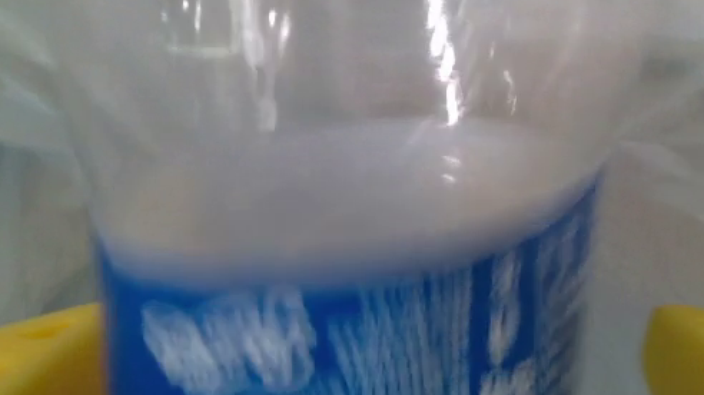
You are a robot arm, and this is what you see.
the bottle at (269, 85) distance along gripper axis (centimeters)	6.7
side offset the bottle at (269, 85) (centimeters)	left by 3.2
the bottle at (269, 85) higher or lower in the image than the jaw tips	higher
